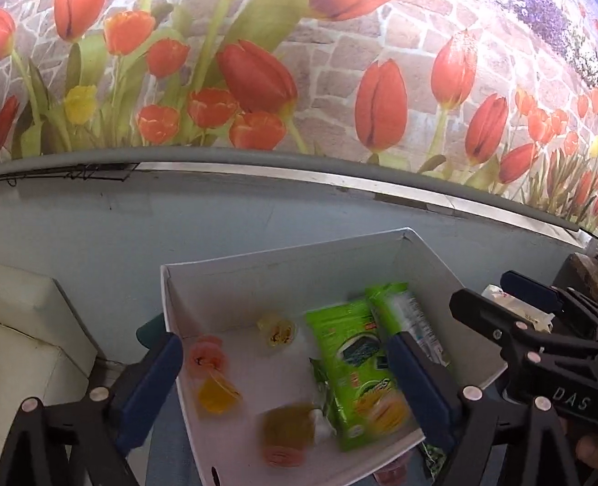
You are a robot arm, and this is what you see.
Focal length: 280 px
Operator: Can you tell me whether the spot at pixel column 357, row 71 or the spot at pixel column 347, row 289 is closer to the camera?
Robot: the spot at pixel column 357, row 71
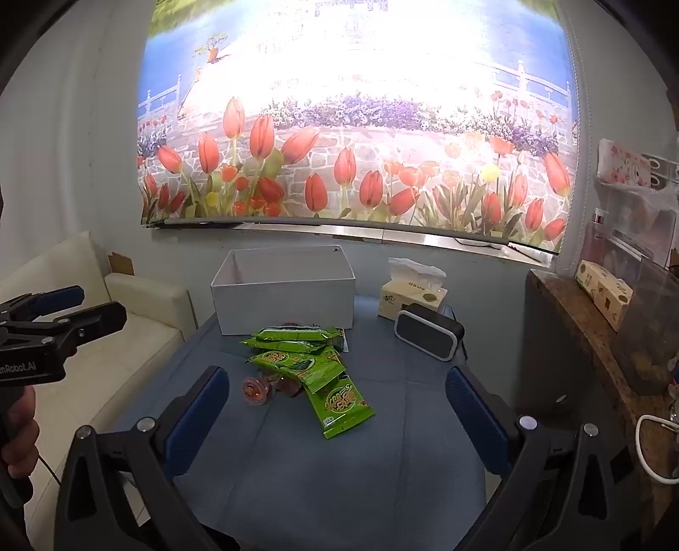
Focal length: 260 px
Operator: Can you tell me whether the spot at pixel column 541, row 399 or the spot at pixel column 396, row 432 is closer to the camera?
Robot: the spot at pixel column 396, row 432
